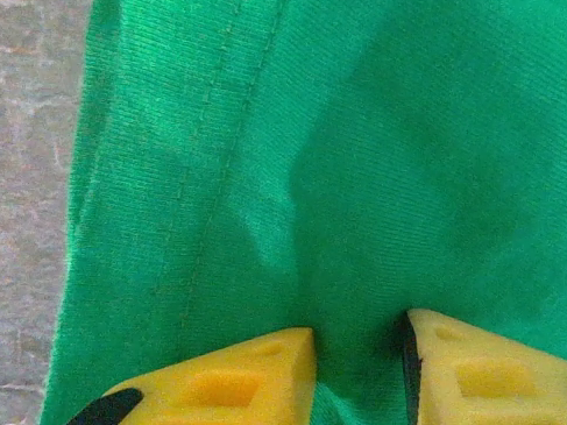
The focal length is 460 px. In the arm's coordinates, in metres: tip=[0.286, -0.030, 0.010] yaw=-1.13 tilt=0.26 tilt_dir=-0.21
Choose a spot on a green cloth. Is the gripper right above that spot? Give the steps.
Green cloth: pixel (370, 103)
Where the gripper would land: (356, 334)
Error right in the image: about 0.003 m
Error up in the image: about 0.047 m
Image right, in the arm's axes = (cos(yaw), sin(yaw)) = (cos(-1.13), sin(-1.13)) = (0.427, -0.904)
Image up, in the arm's axes = (-sin(yaw), cos(yaw)) = (0.904, 0.427)
Move = error right * image right + error up * image up = 0.003 * (0.427, -0.904) + 0.047 * (0.904, 0.427) = (0.044, 0.017) m
New position = tip + move = (0.286, -0.030) + (0.044, 0.017) = (0.330, -0.013) m
Length of the move = sqrt(0.044^2 + 0.017^2) = 0.047 m
Lined up (within 0.02 m)? 0.047 >= 0.02, so no
